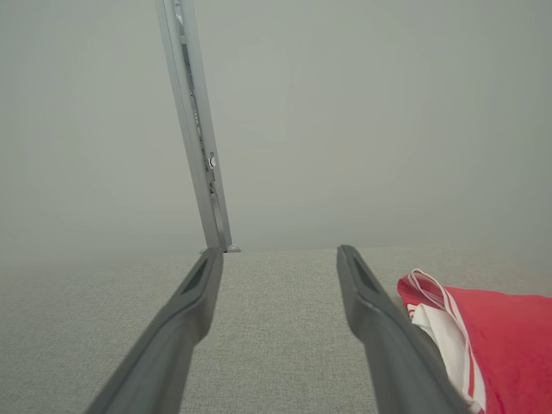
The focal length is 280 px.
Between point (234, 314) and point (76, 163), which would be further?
point (76, 163)

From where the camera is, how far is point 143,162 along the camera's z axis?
2.328ft

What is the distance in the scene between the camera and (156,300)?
34.5 cm

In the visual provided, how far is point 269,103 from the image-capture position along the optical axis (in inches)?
25.56

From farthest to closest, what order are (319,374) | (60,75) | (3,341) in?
(60,75), (3,341), (319,374)

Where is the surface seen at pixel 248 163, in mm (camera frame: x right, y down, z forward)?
(-66, -105, 697)

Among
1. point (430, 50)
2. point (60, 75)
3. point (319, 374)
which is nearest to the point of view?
point (319, 374)

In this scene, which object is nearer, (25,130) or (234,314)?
(234,314)

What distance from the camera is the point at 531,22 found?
0.544 m

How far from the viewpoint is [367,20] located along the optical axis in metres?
0.579

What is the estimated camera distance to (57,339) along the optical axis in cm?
28.8

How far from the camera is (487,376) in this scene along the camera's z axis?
0.656ft

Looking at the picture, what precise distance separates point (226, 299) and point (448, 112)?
1.949 feet

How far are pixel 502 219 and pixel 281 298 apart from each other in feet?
2.072

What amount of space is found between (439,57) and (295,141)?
33.0 centimetres

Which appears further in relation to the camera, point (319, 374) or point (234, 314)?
point (234, 314)

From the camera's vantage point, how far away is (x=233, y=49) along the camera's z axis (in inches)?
24.56

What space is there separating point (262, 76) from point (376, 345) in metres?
0.647

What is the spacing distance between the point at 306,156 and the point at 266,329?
0.469m

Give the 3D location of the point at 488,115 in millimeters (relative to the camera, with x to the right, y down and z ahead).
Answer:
(447, -192, 603)

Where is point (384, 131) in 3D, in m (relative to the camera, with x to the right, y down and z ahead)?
(0.240, -0.165, 0.638)

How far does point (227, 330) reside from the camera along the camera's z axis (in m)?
0.285

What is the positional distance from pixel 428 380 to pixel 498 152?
74.3cm
